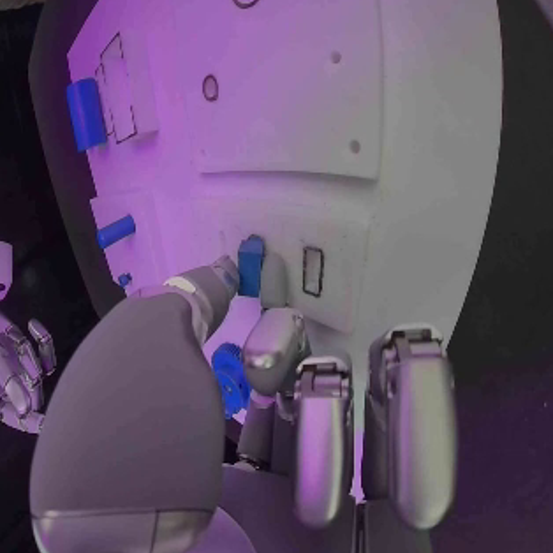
the point at (141, 203) depth value: 19.0 centimetres
the point at (131, 127) depth value: 14.9 centimetres
the point at (94, 115) depth value: 17.6 centimetres
the point at (243, 201) depth value: 14.3 centimetres
the point at (287, 124) depth value: 11.3 centimetres
the point at (254, 265) depth value: 13.4 centimetres
